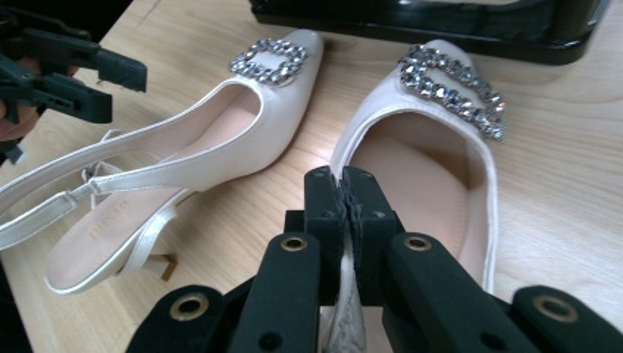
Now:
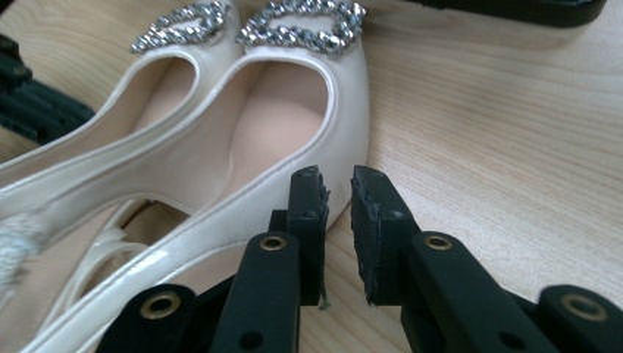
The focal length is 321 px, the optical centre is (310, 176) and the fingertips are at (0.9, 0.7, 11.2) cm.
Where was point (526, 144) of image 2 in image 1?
[526, 163]
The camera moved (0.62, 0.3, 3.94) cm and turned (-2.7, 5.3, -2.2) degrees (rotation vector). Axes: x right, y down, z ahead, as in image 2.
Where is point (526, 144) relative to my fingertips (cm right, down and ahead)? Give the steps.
Match in image 1: (526, 163)
Lens distortion: small
Without the rotation = (526, 163) rotated by (2.7, -5.3, 2.2) degrees = (486, 156)
Disparity in x = 486 - 526 = -40 px
Pixels from centre = 486 - 310 = 176 px
Depth = (focal length · move right - pixels from centre · move ahead) / disparity = (321 · 0.62 - 176 · 3.94) / (-40) = (199.02 - 693.44) / (-40) = -494.42 / (-40) = 12.4 cm
Right of the camera = (x - centre x) · depth / focal length = (526 - 310) · 12.4 / 321 = 8.3 cm
Down from the camera = (y - centre y) · depth / focal length = (144 - 176) · 12.4 / 321 = -1.2 cm
From the fingertips = (right, down, depth) - fingertips = (8.3, -1.2, 12.4) - (0.9, 0.7, 11.2) = (7.4, -1.9, 1.2) cm
If I closed now, would that point be between the fingertips? no
